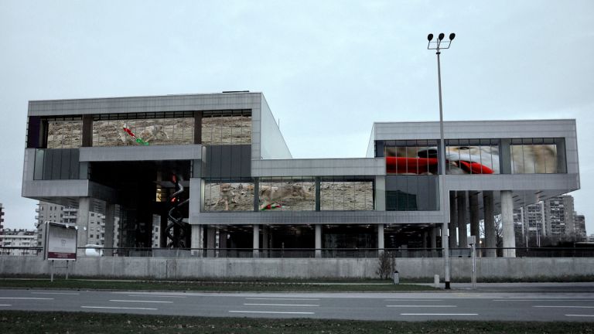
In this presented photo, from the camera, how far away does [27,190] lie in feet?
196

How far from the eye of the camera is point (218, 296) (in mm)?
26516

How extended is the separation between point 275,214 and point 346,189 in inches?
311

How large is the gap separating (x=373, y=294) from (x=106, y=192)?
44.9m

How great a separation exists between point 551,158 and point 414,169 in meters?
14.3

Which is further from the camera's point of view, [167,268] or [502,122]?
[502,122]

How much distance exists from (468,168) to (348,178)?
12748mm

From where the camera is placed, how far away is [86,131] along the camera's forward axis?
60.2 metres

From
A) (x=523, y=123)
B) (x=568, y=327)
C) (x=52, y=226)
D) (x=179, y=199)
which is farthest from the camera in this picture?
(x=179, y=199)

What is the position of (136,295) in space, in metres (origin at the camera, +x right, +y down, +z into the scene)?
(-7.77, 6.23, 26.30)

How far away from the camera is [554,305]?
2184 centimetres

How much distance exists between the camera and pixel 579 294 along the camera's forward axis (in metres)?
27.7

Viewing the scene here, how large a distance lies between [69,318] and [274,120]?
2233 inches

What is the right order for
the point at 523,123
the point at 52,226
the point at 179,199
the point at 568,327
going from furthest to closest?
the point at 179,199, the point at 523,123, the point at 52,226, the point at 568,327

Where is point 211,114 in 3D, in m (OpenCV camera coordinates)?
(-9.21, -5.71, 58.56)

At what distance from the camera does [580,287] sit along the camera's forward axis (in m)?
31.9

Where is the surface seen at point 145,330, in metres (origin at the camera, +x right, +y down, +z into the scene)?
(-3.91, 4.23, 14.05)

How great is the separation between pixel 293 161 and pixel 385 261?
1909 cm

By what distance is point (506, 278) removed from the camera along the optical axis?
133ft

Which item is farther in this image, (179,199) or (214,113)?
(179,199)

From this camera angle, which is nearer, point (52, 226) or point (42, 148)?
point (52, 226)

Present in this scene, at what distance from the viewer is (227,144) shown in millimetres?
58094

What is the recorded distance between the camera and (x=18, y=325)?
1470cm
